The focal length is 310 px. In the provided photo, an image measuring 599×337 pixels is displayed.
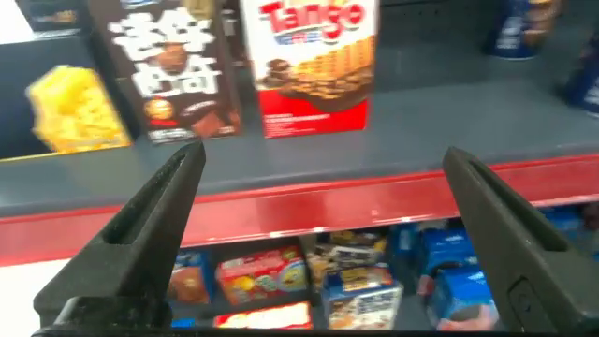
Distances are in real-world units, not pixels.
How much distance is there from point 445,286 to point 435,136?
32.0 centimetres

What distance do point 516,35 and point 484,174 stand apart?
0.393 m

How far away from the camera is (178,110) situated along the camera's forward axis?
27.8 cm

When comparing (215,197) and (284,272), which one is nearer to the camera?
(215,197)

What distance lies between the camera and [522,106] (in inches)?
12.41

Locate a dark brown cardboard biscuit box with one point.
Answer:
[168, 69]

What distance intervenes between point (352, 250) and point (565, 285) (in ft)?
1.470

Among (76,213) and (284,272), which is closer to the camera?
(76,213)

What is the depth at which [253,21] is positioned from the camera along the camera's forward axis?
0.228 meters

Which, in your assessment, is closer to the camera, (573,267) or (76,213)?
(573,267)

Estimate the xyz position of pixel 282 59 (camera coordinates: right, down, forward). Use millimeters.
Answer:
(-14, -90, 248)

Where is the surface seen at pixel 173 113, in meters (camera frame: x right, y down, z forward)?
(-0.114, -0.052, 0.280)

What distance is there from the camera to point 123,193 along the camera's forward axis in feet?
0.814

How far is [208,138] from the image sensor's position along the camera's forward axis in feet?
0.982

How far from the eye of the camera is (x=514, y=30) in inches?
15.08

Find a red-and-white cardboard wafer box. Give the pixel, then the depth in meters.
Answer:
(314, 61), 0.251 meters

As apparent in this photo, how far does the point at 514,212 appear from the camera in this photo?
0.088 m

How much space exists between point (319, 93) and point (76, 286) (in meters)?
0.232

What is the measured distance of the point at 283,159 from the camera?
268 mm
